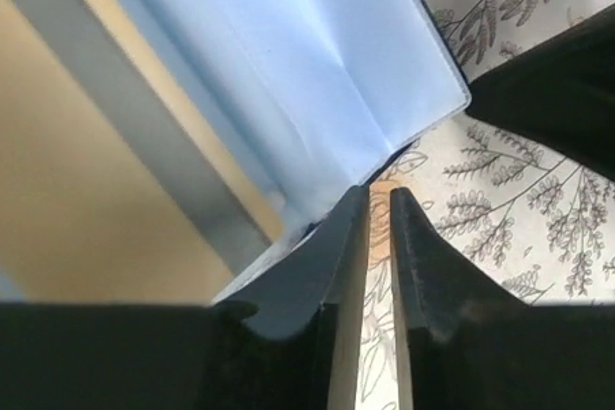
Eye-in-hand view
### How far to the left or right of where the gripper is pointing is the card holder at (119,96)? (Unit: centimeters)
6.0 cm to the left

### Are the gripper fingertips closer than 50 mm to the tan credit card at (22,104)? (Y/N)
N

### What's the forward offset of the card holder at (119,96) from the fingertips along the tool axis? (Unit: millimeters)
Approx. 10 mm

